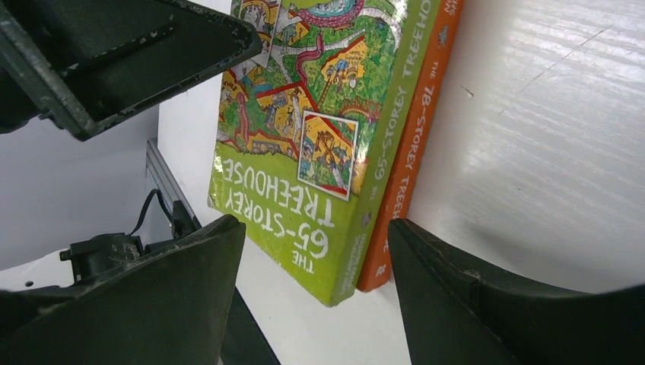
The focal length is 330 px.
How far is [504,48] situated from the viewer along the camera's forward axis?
0.463ft

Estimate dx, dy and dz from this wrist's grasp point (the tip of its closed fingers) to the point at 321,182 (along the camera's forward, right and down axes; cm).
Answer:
(2.2, 0.3, -1.7)

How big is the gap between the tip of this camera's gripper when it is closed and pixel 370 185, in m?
0.033

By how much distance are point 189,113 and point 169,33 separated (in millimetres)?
341

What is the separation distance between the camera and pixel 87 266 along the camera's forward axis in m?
0.376

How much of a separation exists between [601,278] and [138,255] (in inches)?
17.90

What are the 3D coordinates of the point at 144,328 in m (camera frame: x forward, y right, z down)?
(0.067, -0.036, 0.030)

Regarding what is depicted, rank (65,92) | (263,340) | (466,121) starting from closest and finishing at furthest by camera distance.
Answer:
(65,92), (466,121), (263,340)

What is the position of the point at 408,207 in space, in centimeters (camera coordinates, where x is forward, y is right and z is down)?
(18.2, 4.9, 1.5)

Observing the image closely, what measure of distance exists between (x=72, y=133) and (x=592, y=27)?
20.0 cm

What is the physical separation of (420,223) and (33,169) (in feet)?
2.135

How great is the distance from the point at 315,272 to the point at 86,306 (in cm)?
13.7

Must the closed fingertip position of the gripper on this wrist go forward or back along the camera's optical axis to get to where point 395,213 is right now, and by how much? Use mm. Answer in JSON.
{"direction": "forward", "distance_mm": 26}

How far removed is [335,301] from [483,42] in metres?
0.147

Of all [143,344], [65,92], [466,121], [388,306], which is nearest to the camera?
[143,344]

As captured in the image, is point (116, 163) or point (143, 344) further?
point (116, 163)

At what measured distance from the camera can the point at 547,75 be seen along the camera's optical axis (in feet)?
0.427

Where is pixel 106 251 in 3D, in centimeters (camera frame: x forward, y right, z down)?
(39.2, -25.7, 8.5)

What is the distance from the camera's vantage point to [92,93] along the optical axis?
0.439 ft

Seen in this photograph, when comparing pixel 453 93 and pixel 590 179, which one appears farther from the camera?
pixel 453 93

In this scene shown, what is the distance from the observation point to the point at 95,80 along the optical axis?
135 mm

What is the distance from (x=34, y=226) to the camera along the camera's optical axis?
0.596 meters

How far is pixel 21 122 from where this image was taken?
0.553 ft

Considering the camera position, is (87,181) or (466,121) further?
(87,181)

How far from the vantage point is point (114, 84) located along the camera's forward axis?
13.7 cm

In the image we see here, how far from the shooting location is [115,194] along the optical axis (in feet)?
2.152

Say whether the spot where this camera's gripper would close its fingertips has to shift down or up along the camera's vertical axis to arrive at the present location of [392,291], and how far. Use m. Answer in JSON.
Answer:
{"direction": "down", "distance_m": 0.051}
